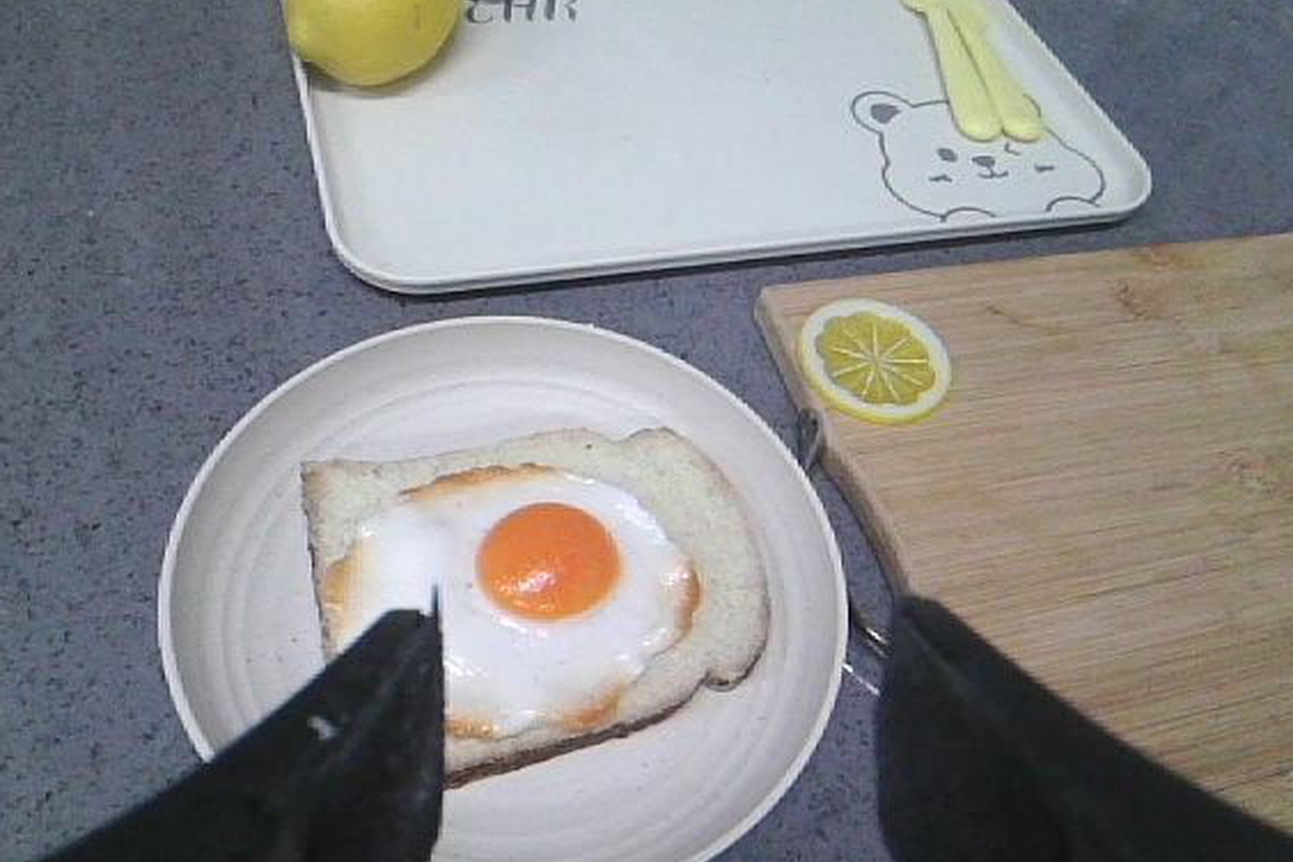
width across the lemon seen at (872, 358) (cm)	5.7
